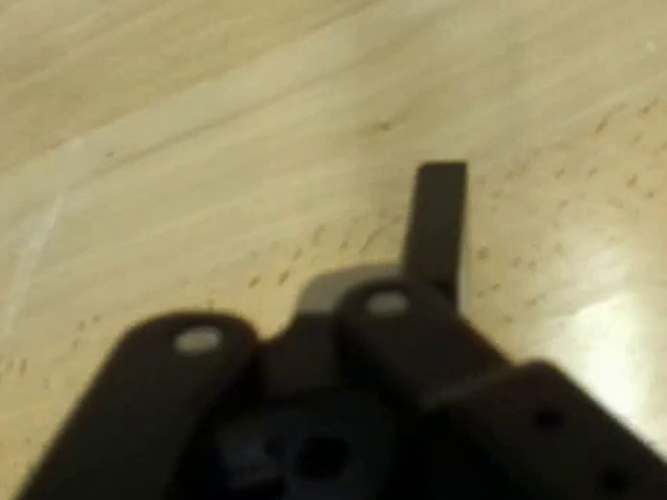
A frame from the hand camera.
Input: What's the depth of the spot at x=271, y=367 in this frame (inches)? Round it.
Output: 5 in
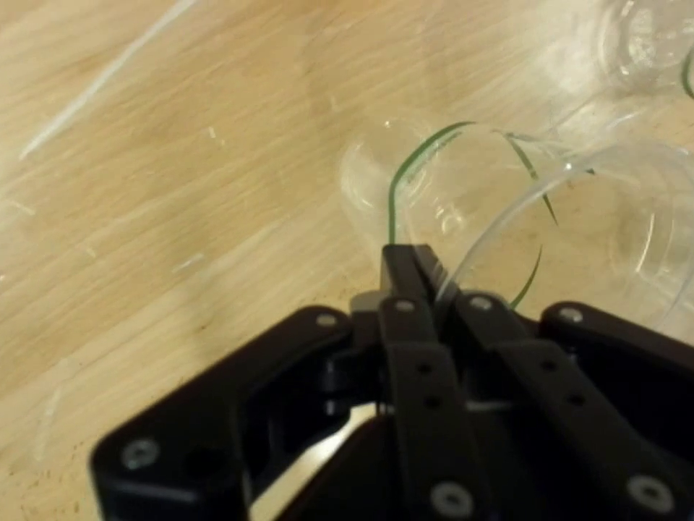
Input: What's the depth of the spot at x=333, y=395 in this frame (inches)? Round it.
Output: 5 in
